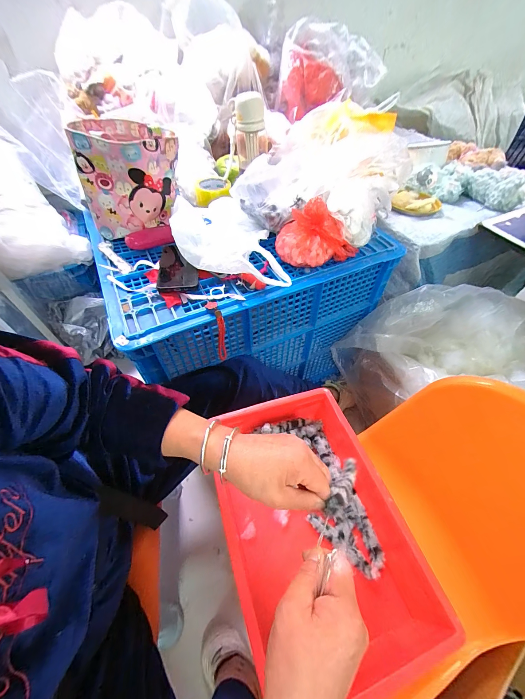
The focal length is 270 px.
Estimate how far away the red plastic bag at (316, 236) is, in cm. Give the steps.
Edge pixels: (308, 201), (344, 261)
True span ~ 14.7 cm
Span in the image = sqrt((344 - 308)**2 + (261 - 201)**2) = 70 px
Distance from the camera = focal length * true span / span in the image = 270 * 14.7 / 70 = 56.7 cm
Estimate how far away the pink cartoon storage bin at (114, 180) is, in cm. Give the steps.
Edge pixels: (116, 118), (116, 239)
True span ~ 28.1 cm
Span in the image = 239 - 118 = 121 px
Distance from the camera = focal length * true span / span in the image = 270 * 28.1 / 121 = 62.7 cm
